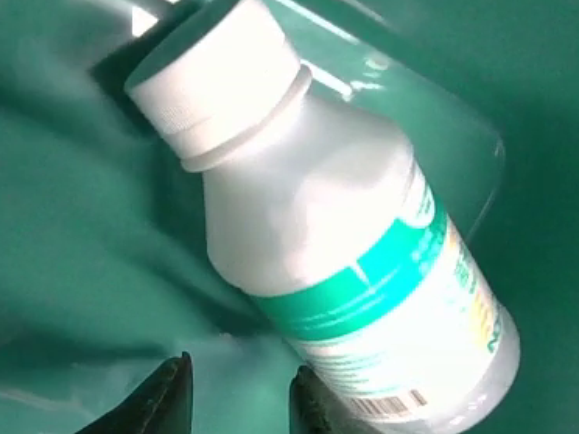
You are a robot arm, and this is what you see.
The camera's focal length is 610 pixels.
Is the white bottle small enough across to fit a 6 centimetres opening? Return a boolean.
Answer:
true
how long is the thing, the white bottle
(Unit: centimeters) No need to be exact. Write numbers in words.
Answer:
ten centimetres
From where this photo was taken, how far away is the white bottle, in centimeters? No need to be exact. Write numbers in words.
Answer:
ten centimetres
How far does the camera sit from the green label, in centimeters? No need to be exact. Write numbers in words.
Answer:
eleven centimetres
